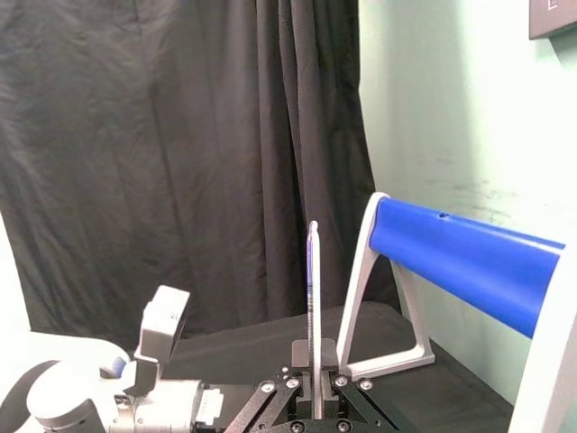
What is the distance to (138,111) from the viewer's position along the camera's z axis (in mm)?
1163

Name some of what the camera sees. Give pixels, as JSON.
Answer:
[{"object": "thermometer", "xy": [312, 289]}]

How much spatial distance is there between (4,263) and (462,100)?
1649 mm

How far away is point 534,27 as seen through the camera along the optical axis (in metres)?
0.591

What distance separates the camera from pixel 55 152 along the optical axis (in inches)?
48.55

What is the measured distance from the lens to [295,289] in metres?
1.088

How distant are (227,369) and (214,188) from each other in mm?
706

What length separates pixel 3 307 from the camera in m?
1.378

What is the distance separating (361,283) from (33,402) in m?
0.384

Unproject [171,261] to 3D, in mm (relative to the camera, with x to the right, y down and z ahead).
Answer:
(-426, 138, 1254)

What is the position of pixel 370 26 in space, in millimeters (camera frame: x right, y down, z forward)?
(264, -661, 1191)

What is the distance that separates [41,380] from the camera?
333 mm

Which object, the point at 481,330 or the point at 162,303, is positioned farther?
the point at 481,330

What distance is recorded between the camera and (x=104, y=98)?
46.05 inches

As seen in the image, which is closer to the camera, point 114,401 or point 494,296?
point 494,296

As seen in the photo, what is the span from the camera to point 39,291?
134.7cm

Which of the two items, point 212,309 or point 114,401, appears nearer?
point 114,401

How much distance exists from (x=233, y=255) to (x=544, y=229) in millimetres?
855
